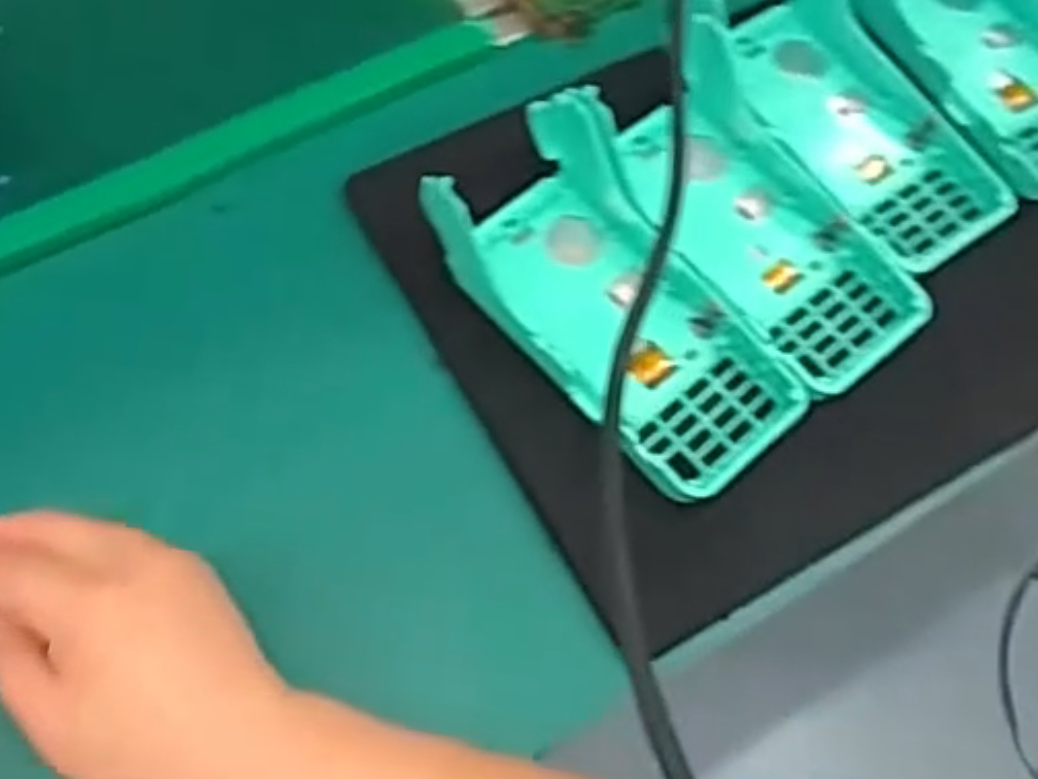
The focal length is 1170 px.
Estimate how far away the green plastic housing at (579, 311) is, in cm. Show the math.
Endpoints: (425, 176), (730, 484)
Actual size ≈ 18.4 cm
Size in the image = √((730 - 425)² + (484 - 176)²) = 433 px
Depth = focal length × actual size / size in the image = 1170 × 18.4 / 433 = 49.7 cm
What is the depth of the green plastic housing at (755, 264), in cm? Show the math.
Endpoints: (566, 90), (878, 367)
Actual size ≈ 18.4 cm
Size in the image = √((878 - 566)² + (367 - 90)²) = 417 px
Depth = focal length × actual size / size in the image = 1170 × 18.4 / 417 = 51.6 cm
